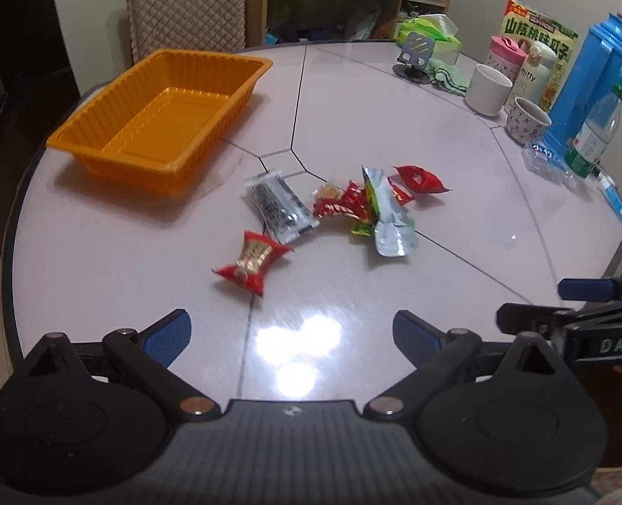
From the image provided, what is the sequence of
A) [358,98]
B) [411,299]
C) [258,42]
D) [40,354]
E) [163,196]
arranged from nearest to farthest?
[40,354] → [411,299] → [163,196] → [358,98] → [258,42]

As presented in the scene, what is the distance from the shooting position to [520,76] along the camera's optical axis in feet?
1.64

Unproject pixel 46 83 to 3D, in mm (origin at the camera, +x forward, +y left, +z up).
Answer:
(1721, 2180, 1377)

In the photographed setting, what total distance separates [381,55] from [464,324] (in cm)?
62.4

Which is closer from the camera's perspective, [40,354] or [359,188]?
[40,354]

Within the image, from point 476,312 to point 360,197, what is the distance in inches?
7.02

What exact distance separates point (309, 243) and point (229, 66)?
31.4cm

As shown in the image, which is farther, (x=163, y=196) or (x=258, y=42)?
(x=258, y=42)

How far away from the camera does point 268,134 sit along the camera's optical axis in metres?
0.42

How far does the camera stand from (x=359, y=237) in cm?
34.1

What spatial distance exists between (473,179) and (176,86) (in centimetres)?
49.7

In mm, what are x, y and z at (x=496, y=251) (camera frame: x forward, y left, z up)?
(355, -230, -2)

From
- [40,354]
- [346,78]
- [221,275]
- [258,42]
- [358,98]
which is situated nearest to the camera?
[40,354]

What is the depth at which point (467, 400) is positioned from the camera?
59mm

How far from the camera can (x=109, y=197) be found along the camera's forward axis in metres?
0.33

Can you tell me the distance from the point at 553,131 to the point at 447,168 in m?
0.35

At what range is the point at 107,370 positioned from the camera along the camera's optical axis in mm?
81

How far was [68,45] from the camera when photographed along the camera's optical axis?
32.99 inches

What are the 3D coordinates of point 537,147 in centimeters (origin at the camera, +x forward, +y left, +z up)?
(45.9, -41.5, 18.2)

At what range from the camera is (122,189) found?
33.9 centimetres

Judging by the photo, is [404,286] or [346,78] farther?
[346,78]

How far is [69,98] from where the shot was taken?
5.307ft

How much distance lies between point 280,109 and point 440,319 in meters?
0.37
